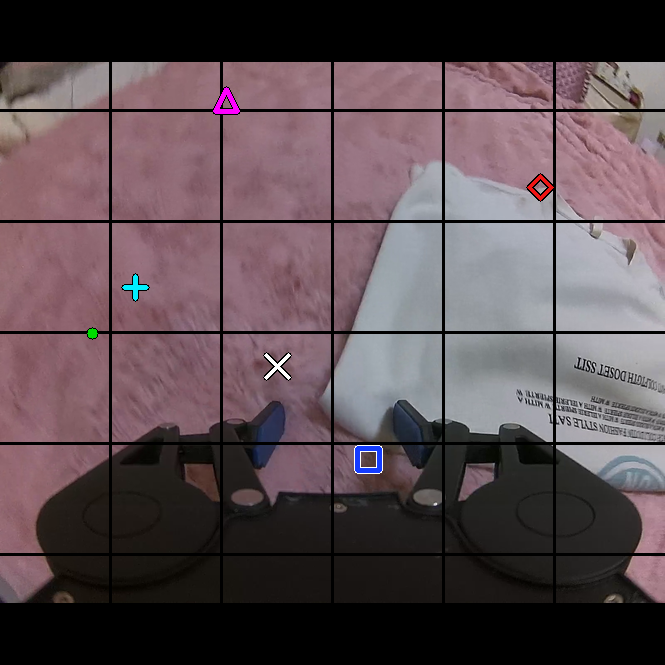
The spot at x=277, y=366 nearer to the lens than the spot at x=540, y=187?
Yes.
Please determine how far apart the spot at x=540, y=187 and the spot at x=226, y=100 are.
46.6 cm.
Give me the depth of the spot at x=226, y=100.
35.0 cm.
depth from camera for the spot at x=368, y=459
13.9 cm.
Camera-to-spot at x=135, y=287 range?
17.1 cm.
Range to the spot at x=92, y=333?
15.2 cm.
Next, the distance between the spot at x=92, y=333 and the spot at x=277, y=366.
12.8 cm.
